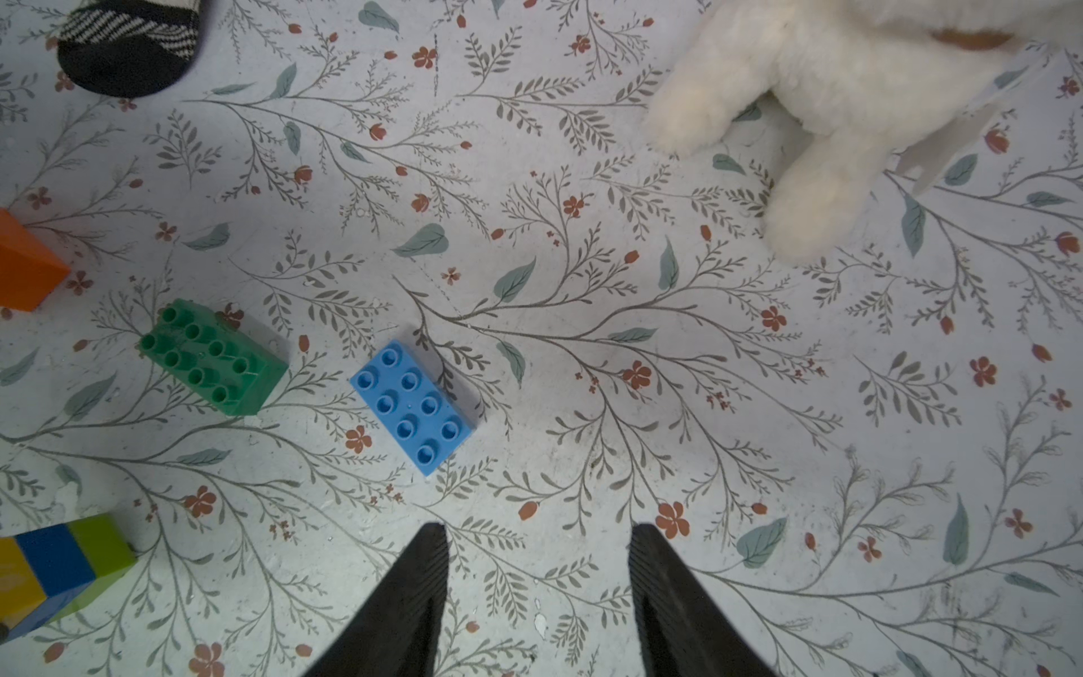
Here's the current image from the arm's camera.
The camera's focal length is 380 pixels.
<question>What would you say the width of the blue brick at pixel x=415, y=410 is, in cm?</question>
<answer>About 3.3 centimetres</answer>
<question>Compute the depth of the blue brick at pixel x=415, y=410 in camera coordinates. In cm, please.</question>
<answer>About 20.1 centimetres</answer>
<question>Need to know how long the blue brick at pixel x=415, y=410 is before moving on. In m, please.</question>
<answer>About 0.064 metres</answer>
